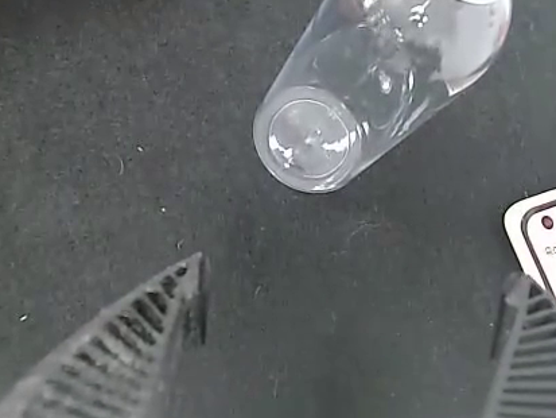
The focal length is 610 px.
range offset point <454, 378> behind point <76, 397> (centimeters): 11
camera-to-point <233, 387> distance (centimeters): 18
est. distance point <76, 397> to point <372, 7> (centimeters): 9
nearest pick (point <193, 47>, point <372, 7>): point <372, 7>
